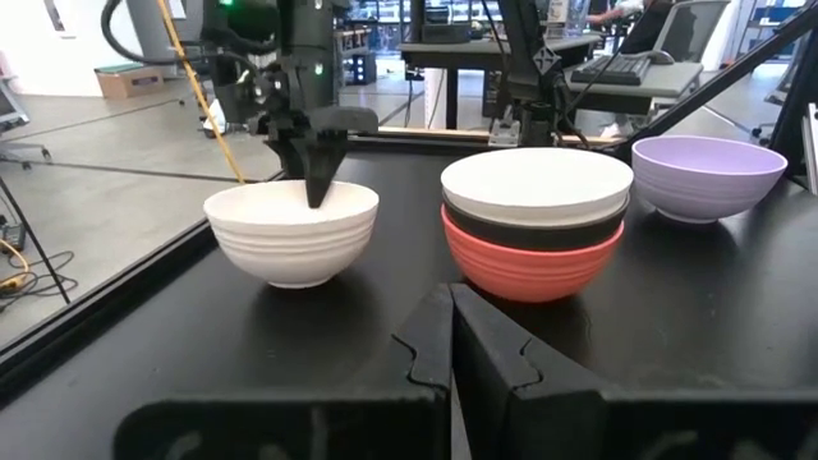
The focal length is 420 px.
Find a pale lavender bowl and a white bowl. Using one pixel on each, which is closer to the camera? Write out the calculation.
Pale lavender bowl: at (703, 176), depth ≈ 42.7 cm
White bowl: at (529, 187), depth ≈ 38.4 cm
Comparison: 38.4 < 42.7
Closer: white bowl
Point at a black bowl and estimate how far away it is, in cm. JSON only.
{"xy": [583, 235], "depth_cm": 29.7}
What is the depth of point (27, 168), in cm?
347.9
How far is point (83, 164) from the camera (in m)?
3.522
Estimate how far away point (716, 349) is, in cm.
31.3
